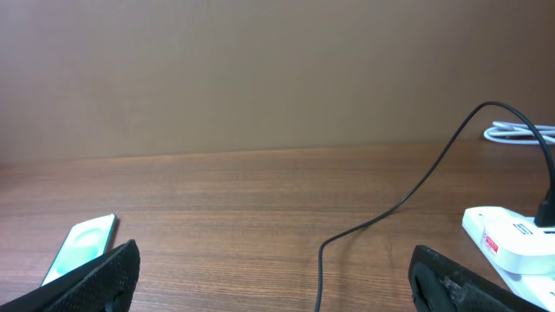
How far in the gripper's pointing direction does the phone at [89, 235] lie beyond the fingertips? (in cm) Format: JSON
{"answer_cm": 25.7}

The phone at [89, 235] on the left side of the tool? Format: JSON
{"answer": true}

